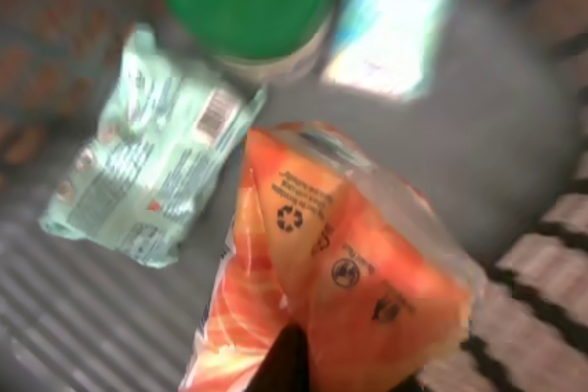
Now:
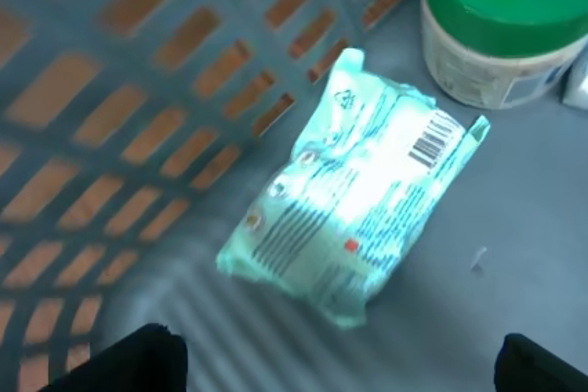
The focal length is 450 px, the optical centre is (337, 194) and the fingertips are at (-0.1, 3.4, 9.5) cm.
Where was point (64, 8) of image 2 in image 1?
out of view
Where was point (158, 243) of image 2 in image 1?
out of view
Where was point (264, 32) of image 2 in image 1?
[38, 37]
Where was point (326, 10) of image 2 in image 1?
[99, 9]
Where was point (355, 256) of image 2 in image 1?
[157, 214]
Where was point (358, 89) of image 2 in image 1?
[147, 71]
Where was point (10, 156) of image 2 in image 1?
out of view
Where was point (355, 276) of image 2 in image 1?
[157, 231]
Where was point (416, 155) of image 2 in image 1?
[202, 127]
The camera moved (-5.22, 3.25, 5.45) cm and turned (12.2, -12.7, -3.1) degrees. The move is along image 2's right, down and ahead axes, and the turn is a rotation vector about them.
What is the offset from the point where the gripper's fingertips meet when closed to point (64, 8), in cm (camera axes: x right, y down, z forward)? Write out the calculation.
In image 1: out of view, so can't triangulate
Depth by eye ≈ 11.4 cm
Right of the camera = (x - centre x) * depth / focal length = (64 - 337) * 11.4 / 450 = -6.9 cm
Down from the camera = (y - centre y) * depth / focal length = (8 - 194) * 11.4 / 450 = -4.7 cm
Offset = (right, down, depth) - fingertips = (-6.9, -4.7, 11.4) - (-0.1, 3.4, 9.5) = (-6.8, -8.1, 1.9) cm
Between the fingers? no
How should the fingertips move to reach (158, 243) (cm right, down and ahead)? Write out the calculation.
In image 1: out of view, so can't triangulate
Depth by eye ≈ 22.6 cm
Right of the camera = (x - centre x) * depth / focal length = (158 - 337) * 22.6 / 450 = -9.0 cm
Down from the camera = (y - centre y) * depth / focal length = (243 - 194) * 22.6 / 450 = 2.5 cm
Offset = (right, down, depth) - fingertips = (-9.0, 2.5, 22.6) - (-0.1, 3.4, 9.5) = (-8.9, -0.9, 13.1) cm
Between the fingers? no
